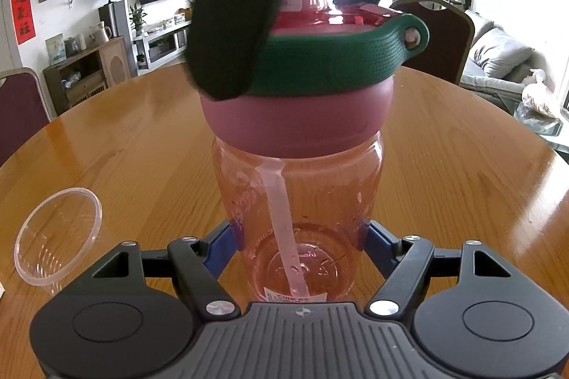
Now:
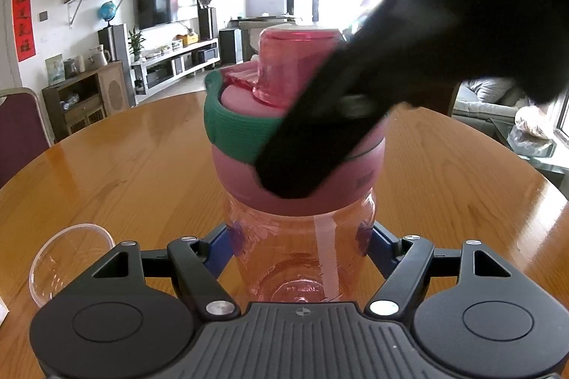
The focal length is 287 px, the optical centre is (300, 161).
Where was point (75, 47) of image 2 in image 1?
[75, 26]
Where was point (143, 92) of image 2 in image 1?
[145, 66]
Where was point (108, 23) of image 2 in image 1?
[108, 0]
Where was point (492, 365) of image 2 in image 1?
on the gripper
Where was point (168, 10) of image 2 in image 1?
out of view
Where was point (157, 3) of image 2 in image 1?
out of view
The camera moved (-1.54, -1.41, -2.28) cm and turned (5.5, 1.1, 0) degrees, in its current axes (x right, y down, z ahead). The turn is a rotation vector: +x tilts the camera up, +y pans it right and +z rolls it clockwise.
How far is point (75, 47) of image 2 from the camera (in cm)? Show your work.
Match in image 1: (75, 26)
Lens distortion: too large to triangulate
Depth ~ 229.4 cm
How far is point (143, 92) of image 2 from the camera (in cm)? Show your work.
Match in image 1: (145, 66)
Lens distortion: too large to triangulate
Depth ~ 325.5 cm
